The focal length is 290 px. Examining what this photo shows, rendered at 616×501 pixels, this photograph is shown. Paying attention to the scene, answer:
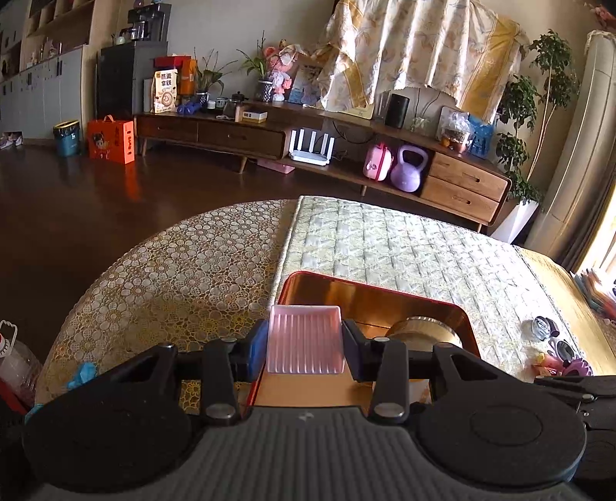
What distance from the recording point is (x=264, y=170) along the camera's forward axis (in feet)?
6.16

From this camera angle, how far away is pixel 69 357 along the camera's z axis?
199mm

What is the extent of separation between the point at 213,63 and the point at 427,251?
2024mm

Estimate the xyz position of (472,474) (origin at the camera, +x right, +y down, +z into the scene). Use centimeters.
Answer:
(3.2, 4.1, 3.5)

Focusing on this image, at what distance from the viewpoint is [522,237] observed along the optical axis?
1.58 metres

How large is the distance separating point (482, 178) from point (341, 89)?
988mm

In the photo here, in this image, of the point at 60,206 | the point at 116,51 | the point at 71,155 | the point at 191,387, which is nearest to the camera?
the point at 191,387

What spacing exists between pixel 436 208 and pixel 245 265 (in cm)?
149.9

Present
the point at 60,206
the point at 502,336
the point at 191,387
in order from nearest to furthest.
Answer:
the point at 191,387 → the point at 502,336 → the point at 60,206

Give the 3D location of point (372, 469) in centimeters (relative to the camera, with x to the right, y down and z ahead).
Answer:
(1.3, 4.0, 4.3)

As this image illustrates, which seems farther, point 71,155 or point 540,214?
point 71,155

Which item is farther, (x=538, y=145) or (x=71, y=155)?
(x=71, y=155)

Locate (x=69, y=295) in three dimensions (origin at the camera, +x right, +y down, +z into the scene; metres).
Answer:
(-0.875, 0.143, 0.799)

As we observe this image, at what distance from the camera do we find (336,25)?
49.15 inches

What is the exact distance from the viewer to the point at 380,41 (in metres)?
1.28

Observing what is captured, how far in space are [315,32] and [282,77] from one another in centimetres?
37.4

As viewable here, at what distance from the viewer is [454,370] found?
7.3 cm

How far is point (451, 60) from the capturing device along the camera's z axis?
1.22 m

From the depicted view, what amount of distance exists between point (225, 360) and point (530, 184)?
6.725ft

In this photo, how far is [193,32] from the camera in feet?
5.02

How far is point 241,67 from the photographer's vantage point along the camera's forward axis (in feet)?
5.36

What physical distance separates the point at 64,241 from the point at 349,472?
149.5 centimetres

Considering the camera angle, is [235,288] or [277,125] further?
[277,125]
